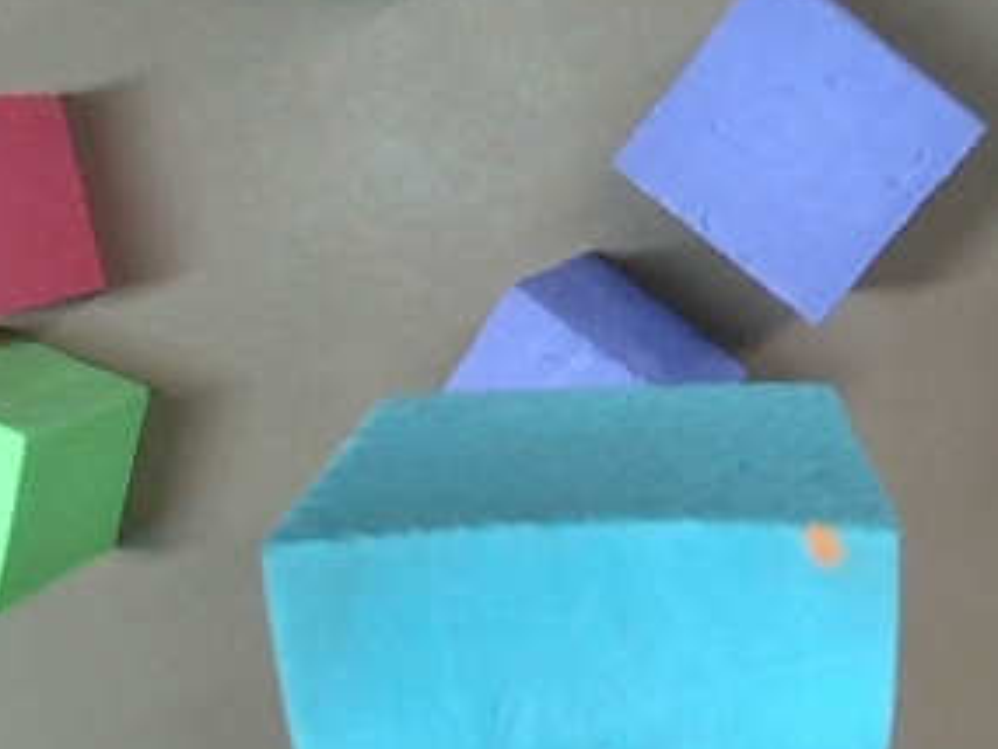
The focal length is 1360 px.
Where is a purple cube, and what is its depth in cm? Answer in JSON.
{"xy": [796, 145], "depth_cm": 30.9}
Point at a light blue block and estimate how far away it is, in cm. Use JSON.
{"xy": [586, 624], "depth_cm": 12.4}
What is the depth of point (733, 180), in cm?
31.3
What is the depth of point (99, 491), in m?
0.42
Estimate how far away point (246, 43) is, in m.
0.39
